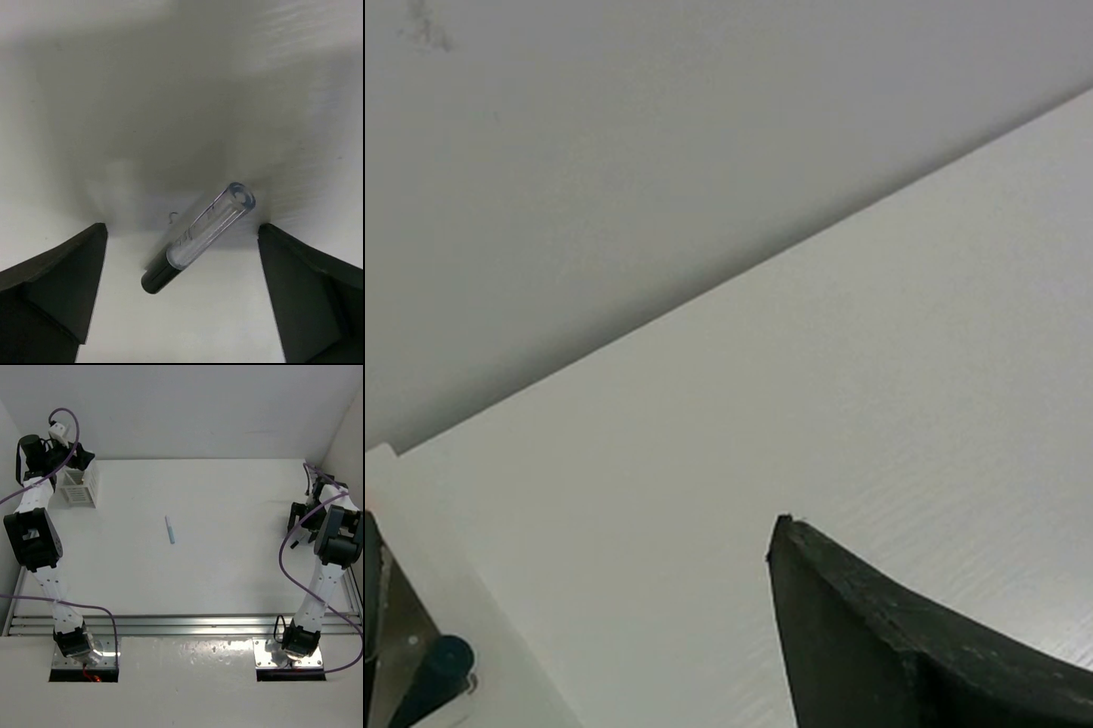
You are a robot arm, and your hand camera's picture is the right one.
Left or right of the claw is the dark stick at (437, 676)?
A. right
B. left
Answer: B. left
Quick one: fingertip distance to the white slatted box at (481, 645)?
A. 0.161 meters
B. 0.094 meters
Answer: B. 0.094 meters
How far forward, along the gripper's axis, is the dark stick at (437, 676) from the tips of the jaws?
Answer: 0.009 meters.
